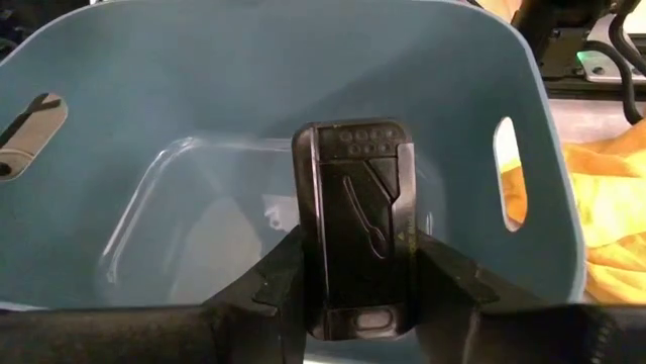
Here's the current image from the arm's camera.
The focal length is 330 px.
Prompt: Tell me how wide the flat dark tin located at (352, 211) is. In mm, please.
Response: 28

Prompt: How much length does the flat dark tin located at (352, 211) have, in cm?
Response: 5.5

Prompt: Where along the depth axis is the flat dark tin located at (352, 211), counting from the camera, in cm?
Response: 8.2

